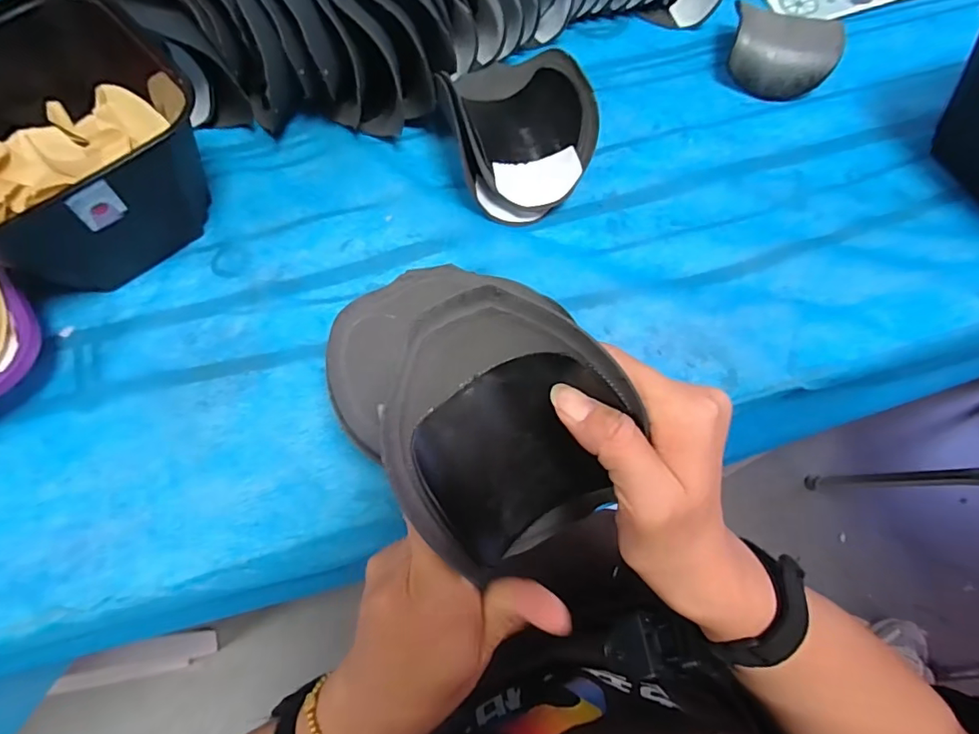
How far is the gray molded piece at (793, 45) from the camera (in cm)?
46.0
